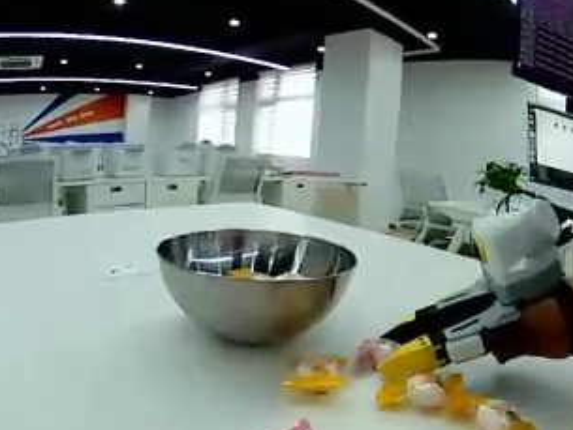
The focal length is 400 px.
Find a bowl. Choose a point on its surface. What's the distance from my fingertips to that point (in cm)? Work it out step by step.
Where the fingertips would meet: pixel (269, 420), depth: about 12.4 cm
Bowl: pixel (258, 308), depth: about 31.9 cm
Forward = object depth - fingertip depth = 31.9 - 12.4 = 19.5 cm
Right of the fingertips: about -1.3 cm
Down from the fingertips: about -1.7 cm
Straight-line distance = sqrt(forward^2 + right^2 + down^2) = sqrt(19.5^2 + (-1.3)^2 + (-1.7)^2) = 19.6 cm
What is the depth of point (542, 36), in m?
0.64
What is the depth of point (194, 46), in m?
4.79
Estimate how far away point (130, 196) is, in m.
2.42
